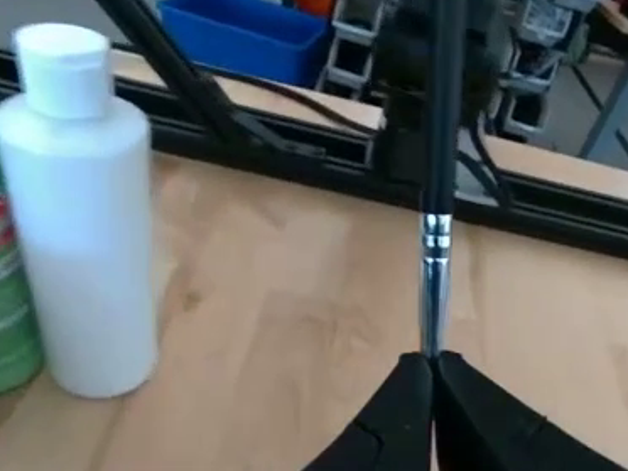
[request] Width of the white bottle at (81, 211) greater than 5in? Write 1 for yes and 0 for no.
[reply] 0
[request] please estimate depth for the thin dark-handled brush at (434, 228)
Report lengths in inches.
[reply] around 4.3in
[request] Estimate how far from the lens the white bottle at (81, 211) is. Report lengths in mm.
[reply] around 193mm
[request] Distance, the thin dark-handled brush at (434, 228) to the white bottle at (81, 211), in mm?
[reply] around 143mm
